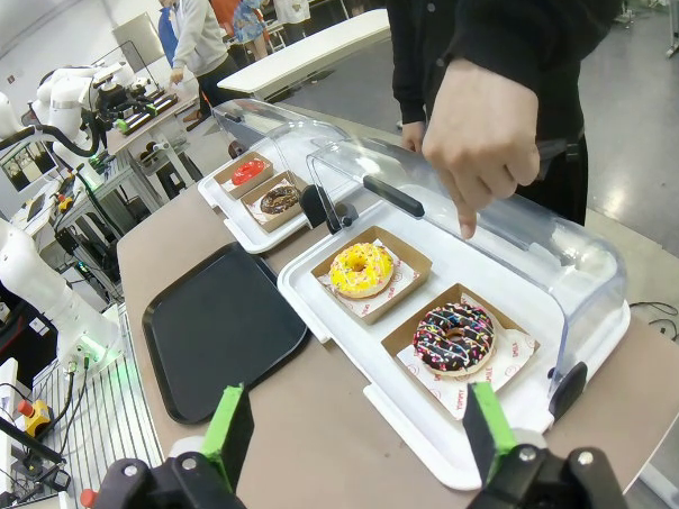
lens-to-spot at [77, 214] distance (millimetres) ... 1775
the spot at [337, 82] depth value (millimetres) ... 4043
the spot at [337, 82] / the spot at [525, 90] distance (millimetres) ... 4159
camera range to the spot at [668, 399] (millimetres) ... 316
